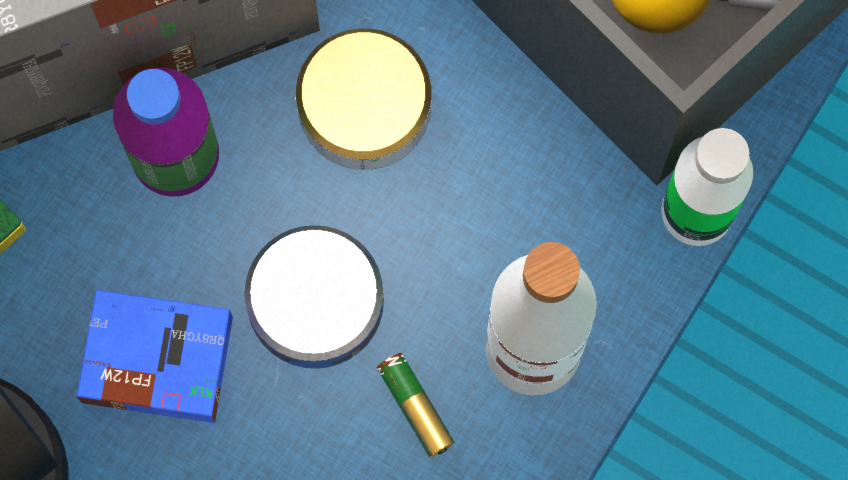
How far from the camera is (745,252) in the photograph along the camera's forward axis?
2393 millimetres

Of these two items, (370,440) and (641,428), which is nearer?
(370,440)

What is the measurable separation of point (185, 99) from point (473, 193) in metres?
0.209

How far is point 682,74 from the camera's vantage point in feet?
5.345

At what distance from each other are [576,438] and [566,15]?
0.268m

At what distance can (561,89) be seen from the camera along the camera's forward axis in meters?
1.628

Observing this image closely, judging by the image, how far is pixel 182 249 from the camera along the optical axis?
5.272ft

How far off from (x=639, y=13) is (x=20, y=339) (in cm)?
43.5

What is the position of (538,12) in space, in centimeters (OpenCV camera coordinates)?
(6.9, -13.7, 153.7)

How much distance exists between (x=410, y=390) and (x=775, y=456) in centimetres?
85.6

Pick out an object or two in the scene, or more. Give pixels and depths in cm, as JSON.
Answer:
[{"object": "bottle", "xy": [540, 320], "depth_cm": 142.0}]

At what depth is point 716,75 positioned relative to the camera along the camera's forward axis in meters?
1.455

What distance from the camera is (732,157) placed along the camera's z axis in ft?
4.834

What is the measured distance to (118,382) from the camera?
1.560m

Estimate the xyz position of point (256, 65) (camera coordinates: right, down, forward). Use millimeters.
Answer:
(-107, -111, 1634)

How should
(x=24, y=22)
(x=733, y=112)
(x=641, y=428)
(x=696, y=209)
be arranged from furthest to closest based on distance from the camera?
1. (x=641, y=428)
2. (x=733, y=112)
3. (x=696, y=209)
4. (x=24, y=22)

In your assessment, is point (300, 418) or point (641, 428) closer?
point (300, 418)

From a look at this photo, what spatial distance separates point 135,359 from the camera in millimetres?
1563
